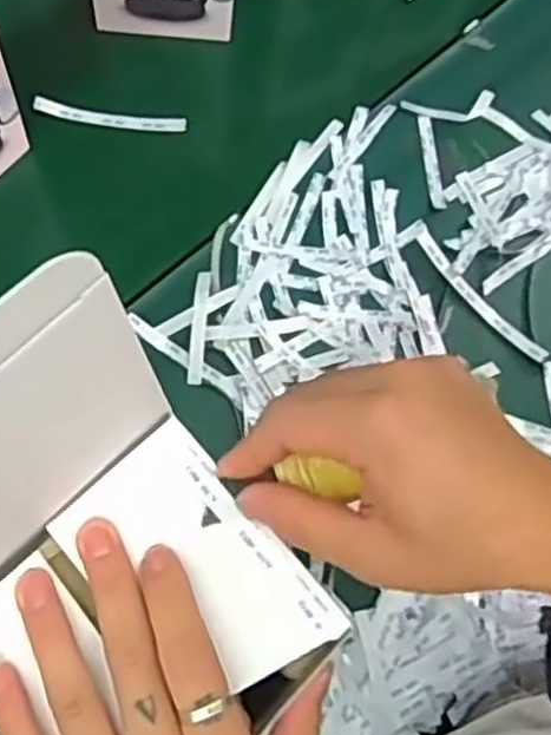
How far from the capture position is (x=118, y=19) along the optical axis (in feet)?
2.213

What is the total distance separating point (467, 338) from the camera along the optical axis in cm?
65.0

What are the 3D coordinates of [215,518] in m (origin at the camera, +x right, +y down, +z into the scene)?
(-0.025, 0.061, 0.366)

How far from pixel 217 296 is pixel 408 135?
0.707ft

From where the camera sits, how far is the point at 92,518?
356 millimetres

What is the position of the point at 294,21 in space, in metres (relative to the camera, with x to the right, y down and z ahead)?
(0.019, -0.337, 0.801)

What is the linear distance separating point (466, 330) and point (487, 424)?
31.7 cm

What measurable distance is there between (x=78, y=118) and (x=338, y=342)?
27.9 centimetres

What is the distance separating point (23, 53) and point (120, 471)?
71.0 cm

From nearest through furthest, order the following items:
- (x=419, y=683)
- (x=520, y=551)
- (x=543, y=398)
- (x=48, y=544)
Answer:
1. (x=520, y=551)
2. (x=48, y=544)
3. (x=419, y=683)
4. (x=543, y=398)

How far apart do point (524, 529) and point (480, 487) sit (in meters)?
0.020

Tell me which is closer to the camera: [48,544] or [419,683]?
[48,544]

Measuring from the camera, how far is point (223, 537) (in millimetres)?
366

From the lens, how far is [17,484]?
13.89 inches

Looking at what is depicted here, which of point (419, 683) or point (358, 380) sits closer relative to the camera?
point (358, 380)

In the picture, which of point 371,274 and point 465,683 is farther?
point 371,274

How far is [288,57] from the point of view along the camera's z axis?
83.9 cm

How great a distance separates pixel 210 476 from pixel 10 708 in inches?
4.43

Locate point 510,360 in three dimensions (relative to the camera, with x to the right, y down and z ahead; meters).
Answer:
(0.171, -0.008, 0.646)

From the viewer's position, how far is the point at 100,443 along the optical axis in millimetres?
364

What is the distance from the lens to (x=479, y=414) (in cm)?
34.2

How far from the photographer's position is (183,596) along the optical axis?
0.344m

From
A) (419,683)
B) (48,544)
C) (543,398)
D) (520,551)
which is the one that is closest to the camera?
(520,551)
